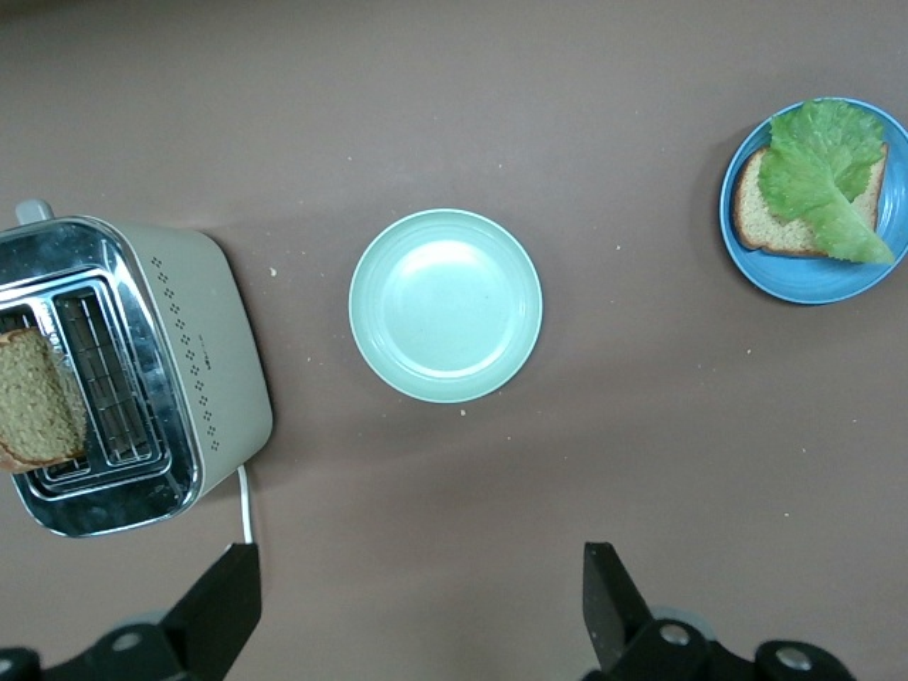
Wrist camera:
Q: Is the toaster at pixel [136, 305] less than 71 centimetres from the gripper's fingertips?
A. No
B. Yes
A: B.
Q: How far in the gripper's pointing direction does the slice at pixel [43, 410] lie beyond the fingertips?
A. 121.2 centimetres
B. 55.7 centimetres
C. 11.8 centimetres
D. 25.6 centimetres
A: D.
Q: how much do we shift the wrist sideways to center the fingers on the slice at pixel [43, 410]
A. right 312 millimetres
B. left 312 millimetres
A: B.
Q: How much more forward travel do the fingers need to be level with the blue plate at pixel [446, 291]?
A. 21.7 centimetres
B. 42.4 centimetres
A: B.
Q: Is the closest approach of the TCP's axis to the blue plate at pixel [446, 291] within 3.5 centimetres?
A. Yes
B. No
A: B.
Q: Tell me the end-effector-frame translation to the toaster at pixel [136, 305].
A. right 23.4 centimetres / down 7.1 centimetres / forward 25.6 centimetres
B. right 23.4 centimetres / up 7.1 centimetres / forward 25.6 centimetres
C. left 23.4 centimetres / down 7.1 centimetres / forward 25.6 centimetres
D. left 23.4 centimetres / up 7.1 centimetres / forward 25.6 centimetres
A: D.
